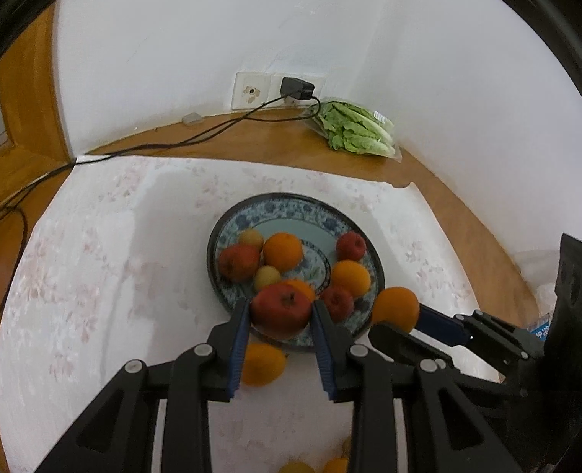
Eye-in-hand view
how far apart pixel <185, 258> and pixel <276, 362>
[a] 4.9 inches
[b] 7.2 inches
[a]
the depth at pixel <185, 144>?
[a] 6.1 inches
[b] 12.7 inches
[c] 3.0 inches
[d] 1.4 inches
[b]
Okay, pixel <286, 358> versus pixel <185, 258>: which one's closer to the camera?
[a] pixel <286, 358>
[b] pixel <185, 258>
[a]
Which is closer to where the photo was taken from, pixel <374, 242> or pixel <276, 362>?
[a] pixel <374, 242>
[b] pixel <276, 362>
[b]
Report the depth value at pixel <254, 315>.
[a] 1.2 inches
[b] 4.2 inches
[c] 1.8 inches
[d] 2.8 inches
[b]
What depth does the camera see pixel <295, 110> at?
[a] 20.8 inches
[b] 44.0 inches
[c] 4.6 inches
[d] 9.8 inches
[a]
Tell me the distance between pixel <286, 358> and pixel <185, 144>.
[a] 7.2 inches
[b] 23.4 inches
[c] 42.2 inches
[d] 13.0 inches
[d]
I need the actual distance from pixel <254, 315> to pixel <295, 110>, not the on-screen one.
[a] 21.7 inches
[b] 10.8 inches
[a]
